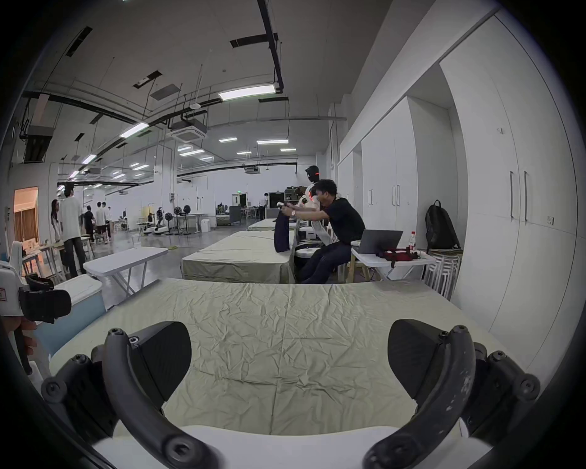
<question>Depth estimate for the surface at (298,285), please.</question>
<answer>about 1.100 metres</answer>
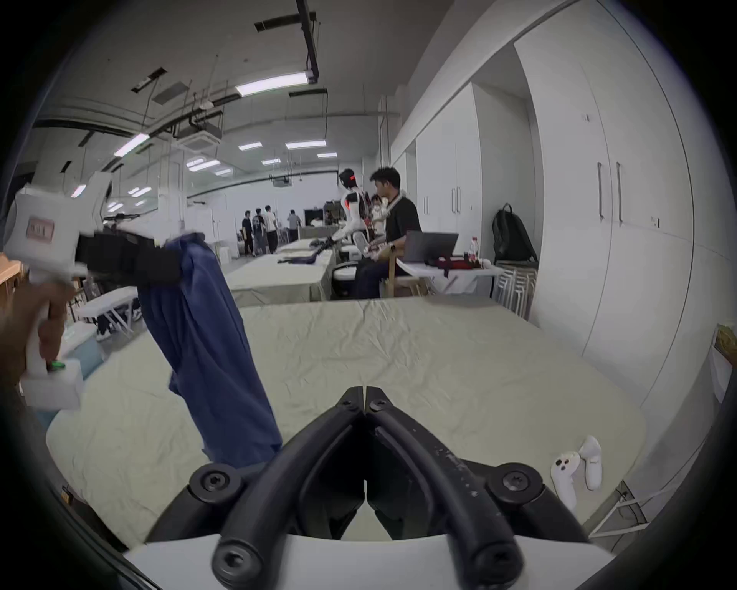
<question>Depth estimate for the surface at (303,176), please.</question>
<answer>about 6.736 metres</answer>
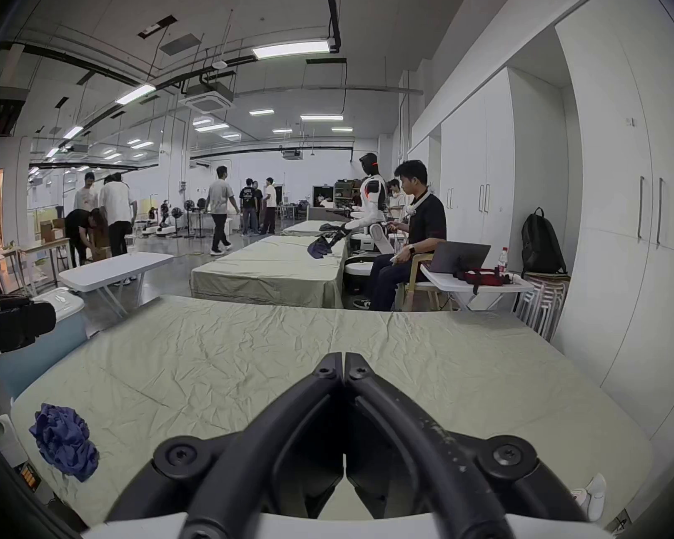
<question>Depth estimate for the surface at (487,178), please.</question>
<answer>about 1.772 metres</answer>
